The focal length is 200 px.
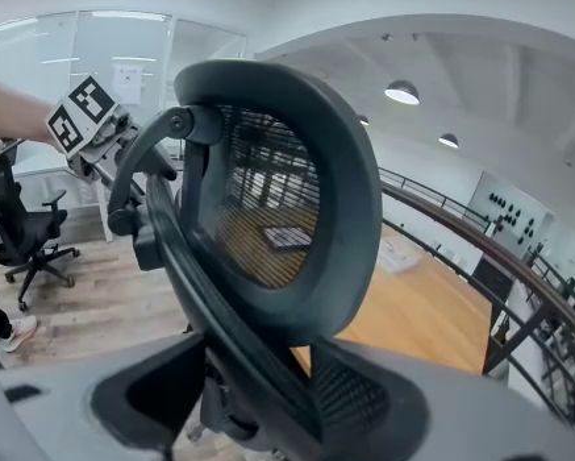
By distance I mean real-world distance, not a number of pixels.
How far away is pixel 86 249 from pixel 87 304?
74.4 centimetres

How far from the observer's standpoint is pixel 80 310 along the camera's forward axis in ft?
2.689

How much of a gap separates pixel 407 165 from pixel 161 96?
24.318 feet

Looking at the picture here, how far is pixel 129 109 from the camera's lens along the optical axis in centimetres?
167.5

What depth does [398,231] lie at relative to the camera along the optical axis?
126.0cm

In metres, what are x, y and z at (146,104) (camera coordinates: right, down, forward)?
(-1.603, -1.531, 1.762)

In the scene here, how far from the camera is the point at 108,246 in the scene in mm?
1416

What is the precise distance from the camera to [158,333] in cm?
97.6

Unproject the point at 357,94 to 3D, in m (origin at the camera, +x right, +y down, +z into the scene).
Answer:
(2.212, -4.117, 5.338)

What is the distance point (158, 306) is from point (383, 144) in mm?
8165

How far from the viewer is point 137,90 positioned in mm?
1611

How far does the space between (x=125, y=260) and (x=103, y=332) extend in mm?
754

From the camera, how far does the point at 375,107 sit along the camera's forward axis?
19.134ft

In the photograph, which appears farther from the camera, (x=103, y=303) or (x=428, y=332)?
(x=103, y=303)

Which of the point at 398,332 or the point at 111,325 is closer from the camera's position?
the point at 398,332

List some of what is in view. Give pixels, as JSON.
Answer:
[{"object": "mesh", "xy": [269, 210]}]

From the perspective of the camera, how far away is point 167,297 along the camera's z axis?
4.047ft

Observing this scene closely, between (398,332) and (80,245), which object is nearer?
(398,332)
